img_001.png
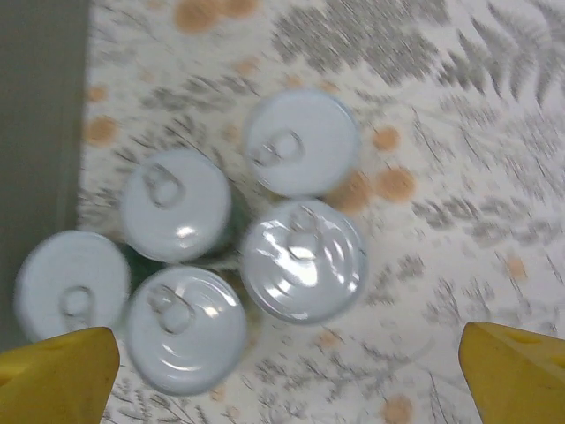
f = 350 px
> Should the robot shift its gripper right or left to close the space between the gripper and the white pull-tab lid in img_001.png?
left
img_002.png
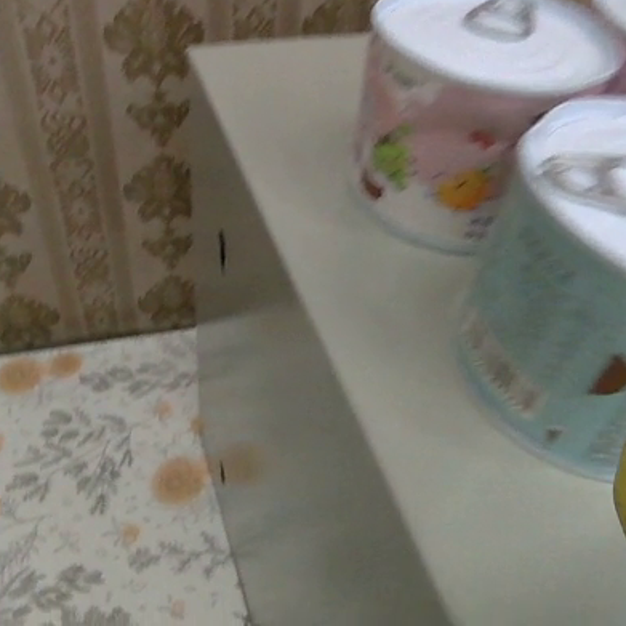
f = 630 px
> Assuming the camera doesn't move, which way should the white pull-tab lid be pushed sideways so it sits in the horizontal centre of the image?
left
